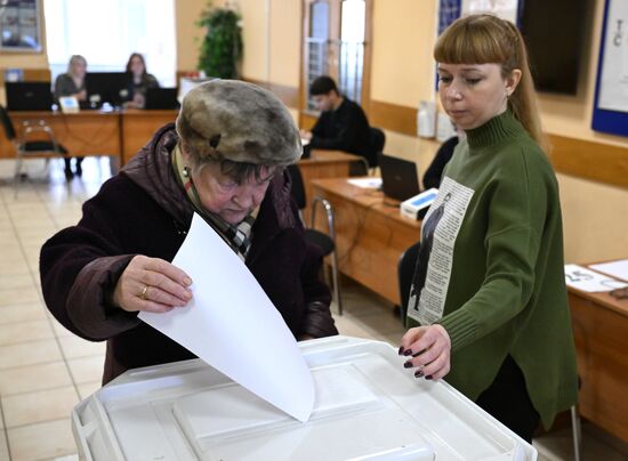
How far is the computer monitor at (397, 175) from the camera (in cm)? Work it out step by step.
Endpoints: (399, 158), (399, 201)
Actual size ~ 24.9 cm
Apparent size = 201 - 158 = 43 px
Focal length ~ 700 px
Distance = focal length * actual size / apparent size = 700 * 24.9 / 43 = 405.3 cm
